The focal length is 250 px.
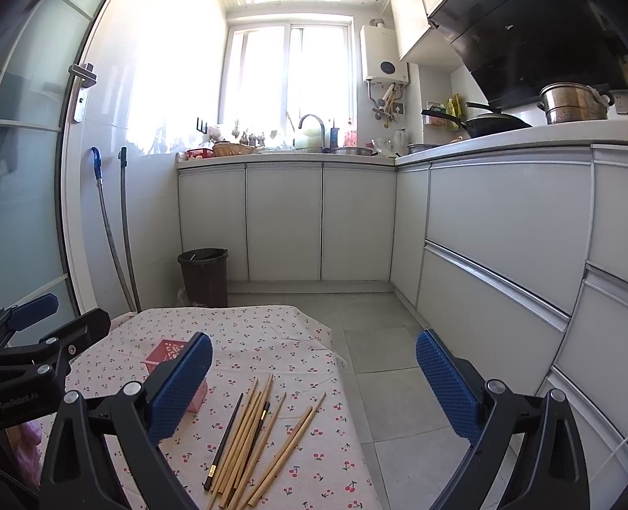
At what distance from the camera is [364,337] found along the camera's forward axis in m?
1.03

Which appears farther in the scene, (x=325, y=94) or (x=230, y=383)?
(x=325, y=94)

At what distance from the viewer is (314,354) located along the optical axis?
507 mm

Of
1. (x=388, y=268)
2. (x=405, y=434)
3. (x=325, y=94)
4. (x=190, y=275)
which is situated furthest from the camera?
(x=325, y=94)

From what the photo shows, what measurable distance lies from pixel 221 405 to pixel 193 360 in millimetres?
349

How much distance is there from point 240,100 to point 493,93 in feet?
5.95

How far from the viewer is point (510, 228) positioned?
48.8 centimetres

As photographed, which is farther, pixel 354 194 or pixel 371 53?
pixel 371 53

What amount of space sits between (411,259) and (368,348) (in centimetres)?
46.2

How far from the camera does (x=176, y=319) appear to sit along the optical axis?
1.993ft

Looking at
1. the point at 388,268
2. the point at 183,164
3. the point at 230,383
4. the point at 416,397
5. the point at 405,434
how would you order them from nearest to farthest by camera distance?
the point at 230,383 < the point at 405,434 < the point at 416,397 < the point at 183,164 < the point at 388,268

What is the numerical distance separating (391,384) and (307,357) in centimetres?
41.6

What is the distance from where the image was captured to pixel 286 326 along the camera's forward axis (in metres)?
0.60

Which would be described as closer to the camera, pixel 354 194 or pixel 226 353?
pixel 226 353

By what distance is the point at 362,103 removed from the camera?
65.39 inches

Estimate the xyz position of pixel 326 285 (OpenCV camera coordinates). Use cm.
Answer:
(7.1, 17.0, 143.6)

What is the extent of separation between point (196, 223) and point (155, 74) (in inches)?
33.52

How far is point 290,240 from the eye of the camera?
53.30 inches

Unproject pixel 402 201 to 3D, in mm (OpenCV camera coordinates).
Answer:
(448, -272, 1218)

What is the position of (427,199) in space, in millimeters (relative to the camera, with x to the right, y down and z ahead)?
(461, -230, 950)

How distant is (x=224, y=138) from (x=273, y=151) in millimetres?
406

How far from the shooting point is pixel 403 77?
4.849 feet

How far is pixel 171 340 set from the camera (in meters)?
0.36
